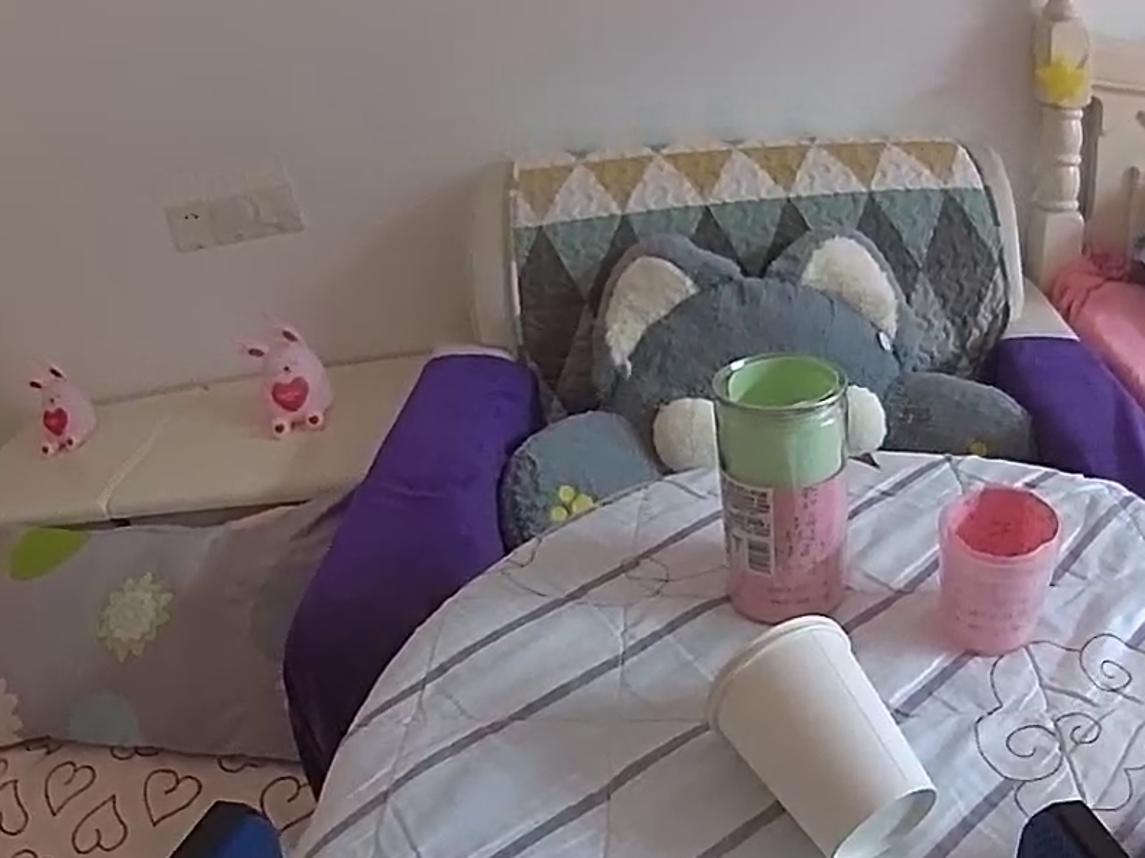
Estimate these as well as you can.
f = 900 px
Operator: To get to the pink cup at 980,622, must the white cup at 795,701 move right or left in the picture?
Robot: right
Operator: In the camera's frame, what displacement brings the grey plush cushion at 144,635 to where the pink cup at 980,622 is? Give left/right, up/down and forward/back. Answer in cm.
Robot: right 82.0 cm, up 7.0 cm, back 58.3 cm
Operator: Quick check: is the white cup at 795,701 too wide for fingers that open to 3 cm?
Robot: yes
Operator: When the grey plush cushion at 144,635 is moved over to the white cup at 795,701, does it end up farther from the camera or closer to it?
Robot: closer
